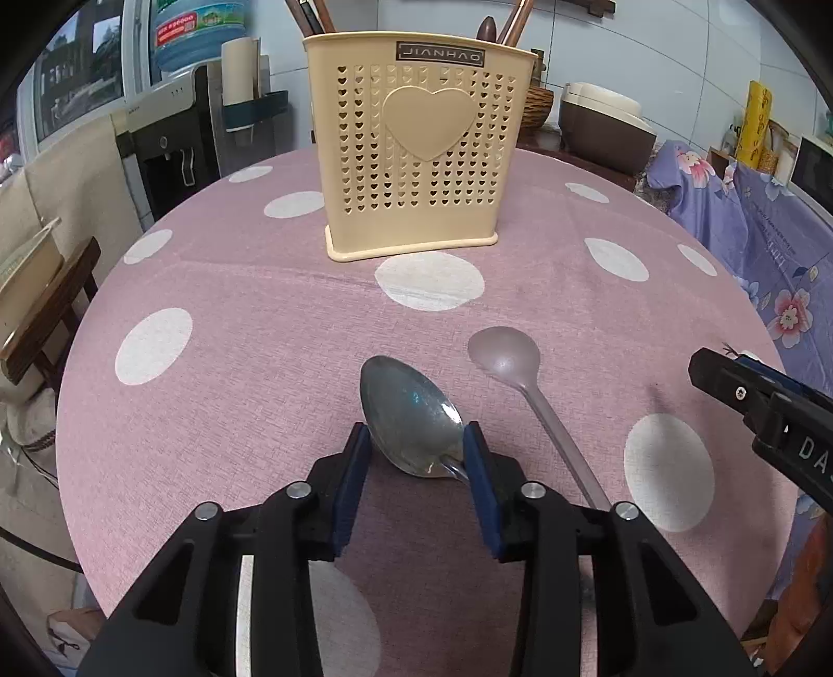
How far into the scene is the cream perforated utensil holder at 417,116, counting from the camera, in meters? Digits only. 0.148
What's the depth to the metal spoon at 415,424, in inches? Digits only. 4.7
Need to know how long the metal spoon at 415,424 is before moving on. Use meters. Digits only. 0.062
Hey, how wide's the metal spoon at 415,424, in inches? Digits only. 1.3
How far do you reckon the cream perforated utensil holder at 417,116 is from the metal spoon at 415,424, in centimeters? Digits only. 16.4
